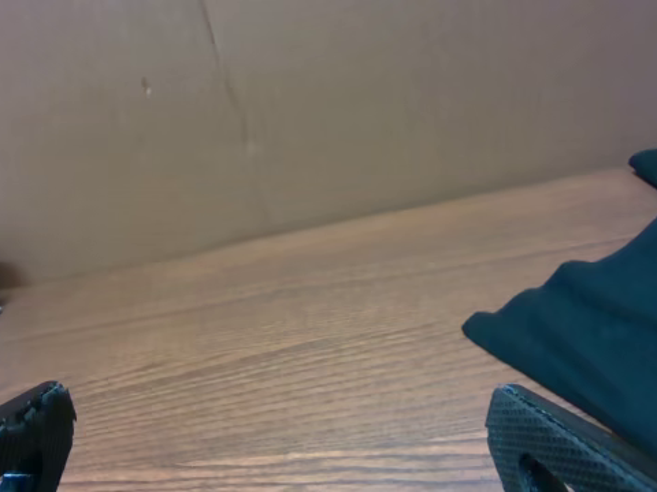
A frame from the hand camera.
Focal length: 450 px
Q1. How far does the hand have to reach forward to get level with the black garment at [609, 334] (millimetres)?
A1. Along the gripper's pointing direction, the black garment at [609, 334] lies ahead of the fingertips by 195 millimetres.

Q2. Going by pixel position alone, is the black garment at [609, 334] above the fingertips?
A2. Yes.

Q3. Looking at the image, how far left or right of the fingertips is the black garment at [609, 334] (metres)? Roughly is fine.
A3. To line the gripper up with the black garment at [609, 334], it needs to move 0.24 metres to the right.

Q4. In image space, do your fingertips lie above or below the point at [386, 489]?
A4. The fingertips appear above the point at [386, 489] in the picture.

